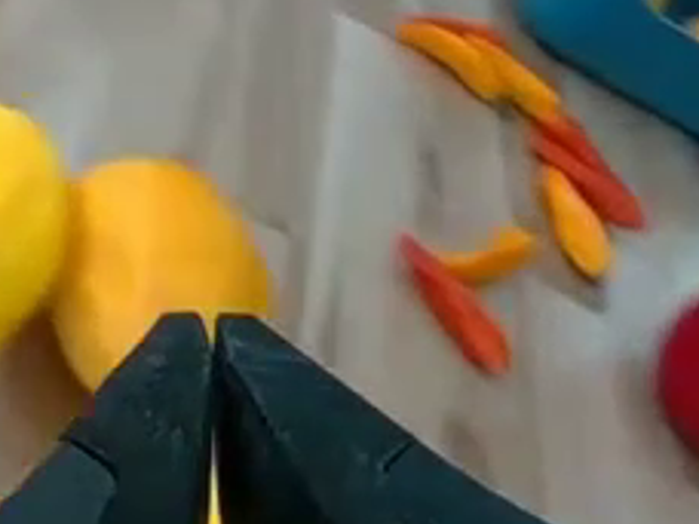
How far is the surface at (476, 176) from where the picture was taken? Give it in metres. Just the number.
0.431
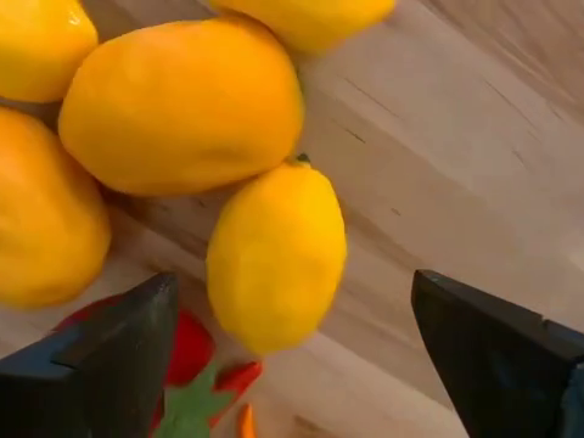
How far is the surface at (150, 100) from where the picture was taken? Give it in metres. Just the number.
0.105
